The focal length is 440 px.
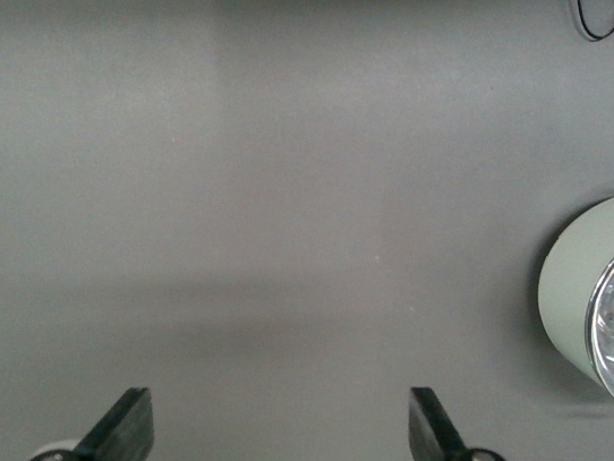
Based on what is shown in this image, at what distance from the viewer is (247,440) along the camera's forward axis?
646 mm

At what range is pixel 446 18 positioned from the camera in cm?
53.0

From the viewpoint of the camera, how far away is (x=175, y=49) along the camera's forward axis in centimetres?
55.2

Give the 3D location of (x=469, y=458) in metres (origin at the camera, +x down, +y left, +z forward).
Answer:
(0.055, -0.039, 0.104)

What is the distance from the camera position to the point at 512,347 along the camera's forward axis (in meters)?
0.598

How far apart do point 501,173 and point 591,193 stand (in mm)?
117

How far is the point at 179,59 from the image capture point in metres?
0.554

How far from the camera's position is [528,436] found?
62.0 cm

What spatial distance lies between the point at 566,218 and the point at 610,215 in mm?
62

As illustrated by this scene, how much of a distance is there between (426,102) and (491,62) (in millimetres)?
87

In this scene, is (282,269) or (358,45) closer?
(358,45)

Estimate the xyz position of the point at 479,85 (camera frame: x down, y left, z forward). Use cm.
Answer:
(-17.6, -21.0, 54.1)

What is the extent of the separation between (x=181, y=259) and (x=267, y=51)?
0.964ft

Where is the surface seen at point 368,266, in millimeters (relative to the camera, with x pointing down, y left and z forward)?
(49, -82, 588)

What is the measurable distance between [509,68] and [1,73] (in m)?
0.641

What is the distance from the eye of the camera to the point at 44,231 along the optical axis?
603 millimetres

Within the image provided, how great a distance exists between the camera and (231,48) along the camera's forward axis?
1.798ft

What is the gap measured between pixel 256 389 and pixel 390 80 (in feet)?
1.504

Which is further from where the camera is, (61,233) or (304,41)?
(61,233)

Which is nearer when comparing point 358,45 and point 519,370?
point 358,45

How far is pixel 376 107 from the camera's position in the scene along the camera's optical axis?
21.72 inches
